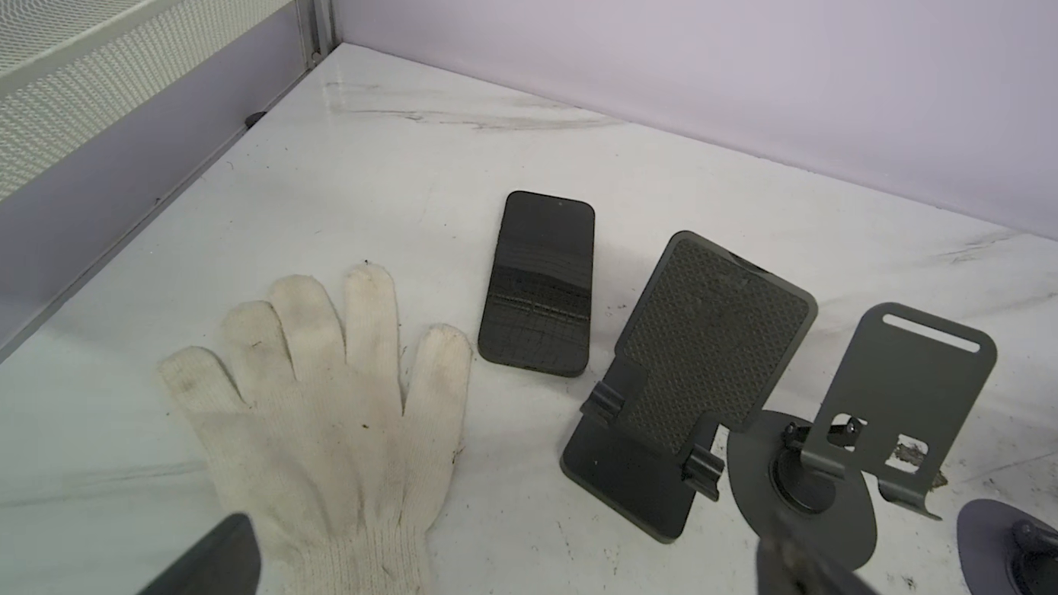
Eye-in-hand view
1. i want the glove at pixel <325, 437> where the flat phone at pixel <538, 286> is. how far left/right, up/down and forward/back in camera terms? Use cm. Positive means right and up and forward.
+11.7, +7.0, +9.2
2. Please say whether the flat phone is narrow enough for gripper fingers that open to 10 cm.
Yes
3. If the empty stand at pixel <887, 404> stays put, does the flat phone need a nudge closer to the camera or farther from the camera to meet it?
closer
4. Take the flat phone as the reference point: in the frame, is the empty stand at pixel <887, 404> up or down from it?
down
